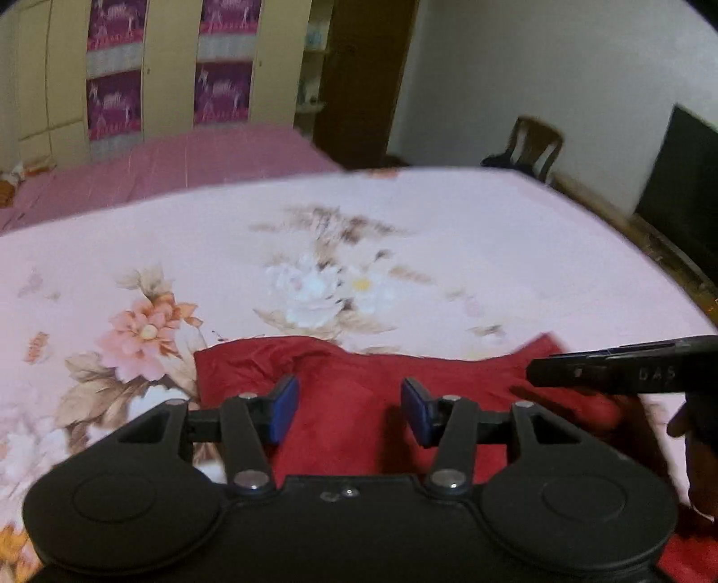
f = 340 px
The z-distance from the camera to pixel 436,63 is 8 ft.
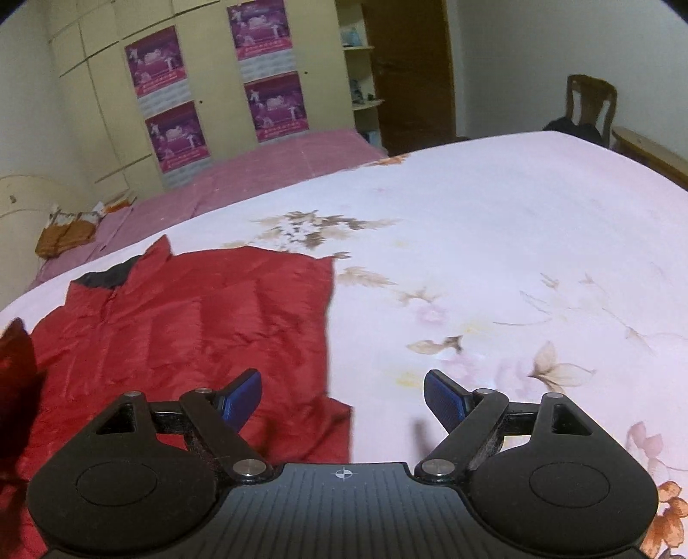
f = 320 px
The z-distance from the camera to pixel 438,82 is 8 ft.
